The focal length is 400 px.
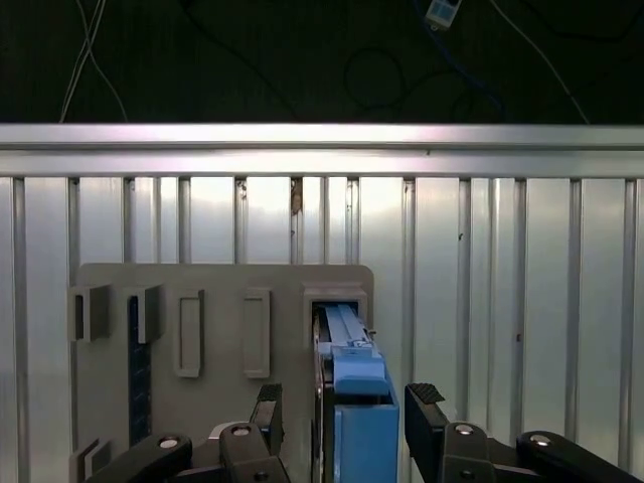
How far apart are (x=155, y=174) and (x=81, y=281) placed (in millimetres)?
91

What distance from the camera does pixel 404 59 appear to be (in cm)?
110.5

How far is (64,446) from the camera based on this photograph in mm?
287

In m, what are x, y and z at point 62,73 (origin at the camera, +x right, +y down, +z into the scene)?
(-0.724, -0.485, 1.113)

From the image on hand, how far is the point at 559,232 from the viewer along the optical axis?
0.929 feet

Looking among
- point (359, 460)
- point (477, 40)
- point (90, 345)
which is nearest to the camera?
point (359, 460)

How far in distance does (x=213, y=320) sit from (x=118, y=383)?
0.082 metres

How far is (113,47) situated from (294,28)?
513 mm

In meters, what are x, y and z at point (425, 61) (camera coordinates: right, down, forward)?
(0.294, -0.512, 1.105)

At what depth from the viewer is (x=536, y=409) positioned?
0.286m

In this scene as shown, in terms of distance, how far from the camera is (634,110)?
1117 millimetres

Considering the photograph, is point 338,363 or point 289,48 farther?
point 289,48

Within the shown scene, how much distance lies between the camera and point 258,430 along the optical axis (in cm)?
10.9

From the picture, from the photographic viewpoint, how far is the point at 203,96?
1.118m

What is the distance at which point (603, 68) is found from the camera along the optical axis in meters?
1.108

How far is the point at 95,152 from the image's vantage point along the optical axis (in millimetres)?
283

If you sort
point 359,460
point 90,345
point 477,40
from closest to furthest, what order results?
point 359,460 → point 90,345 → point 477,40

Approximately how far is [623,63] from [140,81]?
135.7 centimetres

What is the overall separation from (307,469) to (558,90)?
4.029 feet

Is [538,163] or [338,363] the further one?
[538,163]

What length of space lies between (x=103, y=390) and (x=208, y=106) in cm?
98.9

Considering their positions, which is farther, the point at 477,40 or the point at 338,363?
the point at 477,40

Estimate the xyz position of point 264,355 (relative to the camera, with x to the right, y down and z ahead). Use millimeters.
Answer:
(-37, 73, 267)
